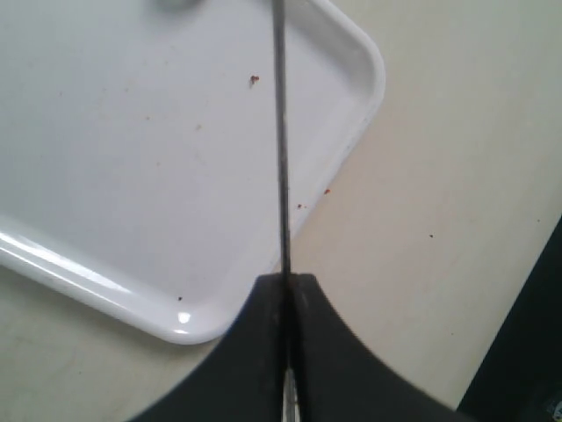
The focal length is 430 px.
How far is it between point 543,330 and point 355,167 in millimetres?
195

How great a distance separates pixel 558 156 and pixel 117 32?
10.94 inches

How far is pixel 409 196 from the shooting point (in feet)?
0.872

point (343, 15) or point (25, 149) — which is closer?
point (25, 149)

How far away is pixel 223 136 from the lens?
0.227 meters

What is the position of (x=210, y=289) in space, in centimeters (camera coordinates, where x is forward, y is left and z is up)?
(24.1, 3.8, -5.5)

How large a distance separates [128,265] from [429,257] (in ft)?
0.599

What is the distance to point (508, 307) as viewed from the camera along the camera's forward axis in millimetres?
304

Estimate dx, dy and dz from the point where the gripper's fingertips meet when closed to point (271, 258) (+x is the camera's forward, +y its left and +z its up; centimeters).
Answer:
(12.7, 0.6, -0.6)

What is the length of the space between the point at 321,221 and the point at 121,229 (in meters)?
0.110

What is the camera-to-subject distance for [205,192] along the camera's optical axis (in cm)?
23.0

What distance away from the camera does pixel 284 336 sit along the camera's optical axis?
102 mm

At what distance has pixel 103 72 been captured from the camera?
20.6 cm

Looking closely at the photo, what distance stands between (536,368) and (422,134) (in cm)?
20.4

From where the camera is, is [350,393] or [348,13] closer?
[350,393]

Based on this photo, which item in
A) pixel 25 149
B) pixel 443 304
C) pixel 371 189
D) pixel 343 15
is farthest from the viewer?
pixel 443 304

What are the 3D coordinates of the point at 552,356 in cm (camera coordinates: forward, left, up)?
(32.2, -20.2, -12.2)

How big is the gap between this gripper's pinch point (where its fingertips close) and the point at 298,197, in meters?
0.127

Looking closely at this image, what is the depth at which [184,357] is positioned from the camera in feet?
0.810

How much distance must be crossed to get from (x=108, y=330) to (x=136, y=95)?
0.409ft

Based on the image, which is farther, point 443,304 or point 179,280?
point 443,304

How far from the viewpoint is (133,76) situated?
210 millimetres

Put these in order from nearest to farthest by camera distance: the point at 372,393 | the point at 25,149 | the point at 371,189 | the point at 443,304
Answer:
1. the point at 372,393
2. the point at 25,149
3. the point at 371,189
4. the point at 443,304

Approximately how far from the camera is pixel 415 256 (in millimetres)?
275

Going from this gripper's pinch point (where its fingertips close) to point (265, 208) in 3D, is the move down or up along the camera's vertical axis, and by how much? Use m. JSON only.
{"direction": "up", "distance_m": 0.022}

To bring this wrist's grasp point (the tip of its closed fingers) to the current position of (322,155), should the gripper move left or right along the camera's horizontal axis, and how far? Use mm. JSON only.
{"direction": "right", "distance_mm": 23}

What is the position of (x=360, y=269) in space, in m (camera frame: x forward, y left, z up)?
(0.267, -0.050, -0.048)
